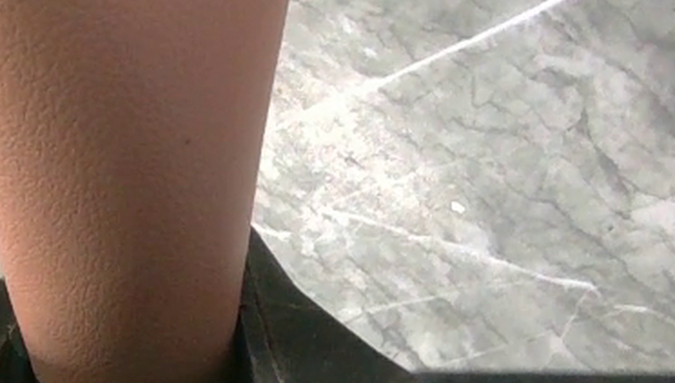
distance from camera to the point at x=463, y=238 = 273 millimeters
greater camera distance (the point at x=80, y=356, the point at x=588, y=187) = The point at x=588, y=187
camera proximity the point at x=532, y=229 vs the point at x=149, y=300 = The point at x=149, y=300
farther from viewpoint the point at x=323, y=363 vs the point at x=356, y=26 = The point at x=356, y=26
